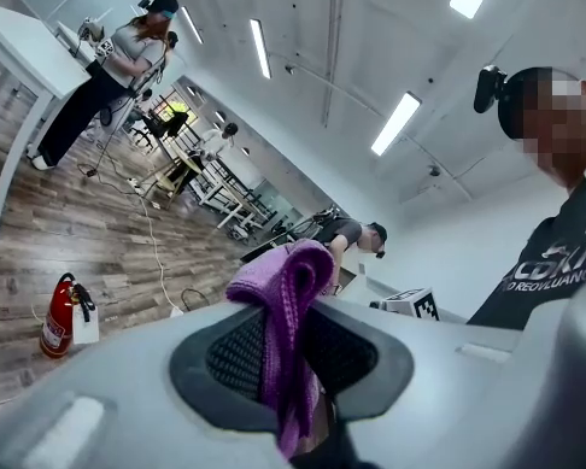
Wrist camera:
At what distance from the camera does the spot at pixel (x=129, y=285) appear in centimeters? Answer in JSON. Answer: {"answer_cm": 96}
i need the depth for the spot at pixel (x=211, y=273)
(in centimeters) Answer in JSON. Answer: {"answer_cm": 211}
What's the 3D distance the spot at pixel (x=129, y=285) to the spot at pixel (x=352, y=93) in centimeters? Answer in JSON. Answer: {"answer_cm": 363}
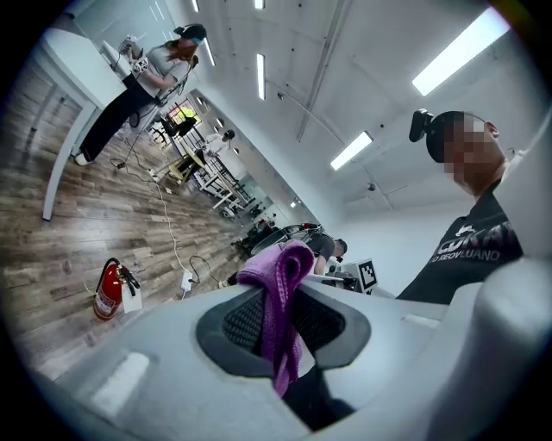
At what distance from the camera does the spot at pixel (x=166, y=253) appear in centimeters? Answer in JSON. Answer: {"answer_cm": 105}
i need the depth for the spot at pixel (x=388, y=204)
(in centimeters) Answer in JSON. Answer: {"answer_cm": 218}
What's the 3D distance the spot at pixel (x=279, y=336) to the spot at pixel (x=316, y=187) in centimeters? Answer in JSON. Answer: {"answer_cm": 395}
